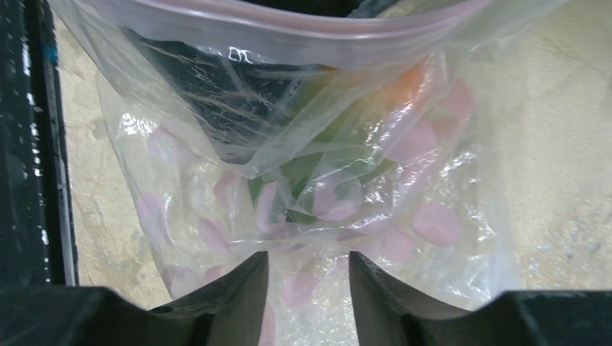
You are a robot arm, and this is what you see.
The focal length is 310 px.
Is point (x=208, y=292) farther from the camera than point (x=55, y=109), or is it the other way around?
point (x=55, y=109)
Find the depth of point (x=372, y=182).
0.197 meters
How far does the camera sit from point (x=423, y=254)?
0.206 meters
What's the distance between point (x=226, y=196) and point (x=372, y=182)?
0.093 meters
